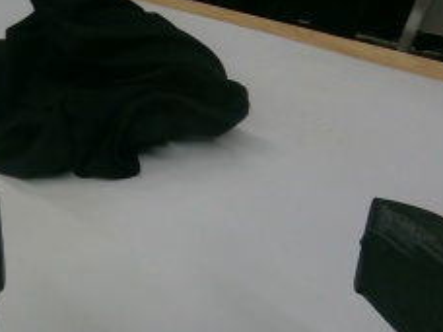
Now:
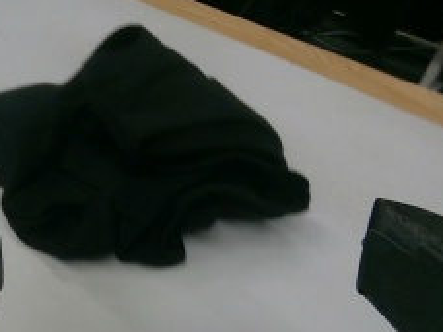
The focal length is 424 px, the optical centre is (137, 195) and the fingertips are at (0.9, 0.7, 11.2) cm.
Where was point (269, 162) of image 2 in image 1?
[208, 74]
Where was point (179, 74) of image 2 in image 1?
[122, 6]
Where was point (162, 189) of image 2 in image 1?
[110, 98]
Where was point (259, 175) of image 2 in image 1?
[200, 85]
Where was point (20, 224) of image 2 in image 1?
out of view
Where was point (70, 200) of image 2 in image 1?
[28, 122]
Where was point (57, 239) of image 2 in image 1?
[17, 161]
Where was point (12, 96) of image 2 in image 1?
out of view
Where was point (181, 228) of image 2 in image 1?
[132, 137]
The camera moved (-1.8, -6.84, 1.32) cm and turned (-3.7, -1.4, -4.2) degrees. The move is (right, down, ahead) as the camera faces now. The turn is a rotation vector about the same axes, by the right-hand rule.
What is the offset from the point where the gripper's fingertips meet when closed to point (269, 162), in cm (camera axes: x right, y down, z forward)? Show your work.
Match in image 1: (208, 74)
Lens distortion: small
Without the rotation = (208, 74) rotated by (3.7, 1.4, 4.2) degrees = (230, 49)
Shift in y = 49 - 162 = -113 px
Pixels from centre = 49 - 195 = -146 px
Depth = (focal length * move down - pixels from centre * move ahead) / shift = (424 * (-6.84) - (-146) * 1.32) / (-113) = (-2900.16 - (-192.72)) / (-113) = -2707.44 / (-113) = 24.0 cm
Right of the camera = (x - centre x) * depth / focal length = (269 - 137) * 24.0 / 424 = 7.5 cm
Down from the camera = (y - centre y) * depth / focal length = (162 - 195) * 24.0 / 424 = -1.9 cm
From the fingertips = (right, down, depth) - fingertips = (7.5, -1.9, 24.0) - (0.9, 0.7, 11.2) = (6.6, -2.6, 12.8) cm
If I closed now, would that point be between the fingertips? no
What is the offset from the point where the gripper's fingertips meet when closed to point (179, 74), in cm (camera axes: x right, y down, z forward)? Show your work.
Match in image 1: (122, 6)
Lens distortion: small
Without the rotation = (122, 6) rotated by (3.7, 1.4, 4.2) degrees = (147, -28)
Shift in y = -28 - 74 = -102 px
Pixels from centre = -28 - 195 = -223 px
Depth = (focal length * move down - pixels from centre * move ahead) / shift = (424 * (-6.84) - (-223) * 1.32) / (-102) = (-2900.16 - (-294.36)) / (-102) = -2605.8 / (-102) = 25.5 cm
Right of the camera = (x - centre x) * depth / focal length = (179 - 137) * 25.5 / 424 = 2.5 cm
Down from the camera = (y - centre y) * depth / focal length = (74 - 195) * 25.5 / 424 = -7.3 cm
From the fingertips = (right, down, depth) - fingertips = (2.5, -7.3, 25.5) - (0.9, 0.7, 11.2) = (1.6, -8.0, 14.3) cm
If I closed now, would that point be between the fingertips? no
